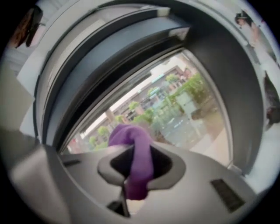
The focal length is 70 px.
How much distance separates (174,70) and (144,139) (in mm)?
174

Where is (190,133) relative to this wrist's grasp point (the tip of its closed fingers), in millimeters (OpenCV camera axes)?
(135, 6, 35)

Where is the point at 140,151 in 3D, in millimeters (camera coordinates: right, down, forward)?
(-1, 58, 86)

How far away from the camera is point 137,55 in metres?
0.10

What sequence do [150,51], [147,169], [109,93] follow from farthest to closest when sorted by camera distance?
[109,93]
[150,51]
[147,169]

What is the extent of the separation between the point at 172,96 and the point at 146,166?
0.15 metres

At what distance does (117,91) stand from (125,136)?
0.364ft

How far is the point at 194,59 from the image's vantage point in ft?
0.40

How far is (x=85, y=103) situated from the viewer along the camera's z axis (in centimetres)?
12.2

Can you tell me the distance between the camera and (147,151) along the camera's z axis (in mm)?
86

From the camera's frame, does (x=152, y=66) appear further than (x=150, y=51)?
Yes

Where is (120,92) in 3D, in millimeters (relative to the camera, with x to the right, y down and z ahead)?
(-52, -44, 157)

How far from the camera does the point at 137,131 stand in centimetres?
10.1

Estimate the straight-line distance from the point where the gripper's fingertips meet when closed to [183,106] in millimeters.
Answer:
132

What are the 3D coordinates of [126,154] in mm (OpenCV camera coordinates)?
(-19, 55, 74)

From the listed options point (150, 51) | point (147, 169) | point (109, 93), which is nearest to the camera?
point (147, 169)

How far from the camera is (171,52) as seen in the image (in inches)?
5.04

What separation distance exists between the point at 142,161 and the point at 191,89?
0.621ft

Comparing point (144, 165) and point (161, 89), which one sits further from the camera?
point (161, 89)

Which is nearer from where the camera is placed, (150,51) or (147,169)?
(147,169)

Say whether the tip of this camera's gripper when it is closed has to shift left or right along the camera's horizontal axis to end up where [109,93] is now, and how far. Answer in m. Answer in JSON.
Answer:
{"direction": "left", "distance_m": 0.068}

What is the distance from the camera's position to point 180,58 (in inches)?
5.42

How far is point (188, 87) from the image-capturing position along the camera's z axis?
141 mm

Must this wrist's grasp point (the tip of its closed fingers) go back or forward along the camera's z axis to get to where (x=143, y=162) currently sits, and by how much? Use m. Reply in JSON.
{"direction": "back", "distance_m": 0.029}

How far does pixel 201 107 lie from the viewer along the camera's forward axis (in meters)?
0.14

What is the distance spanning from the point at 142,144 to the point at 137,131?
2.3cm

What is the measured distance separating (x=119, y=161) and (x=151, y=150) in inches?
1.87
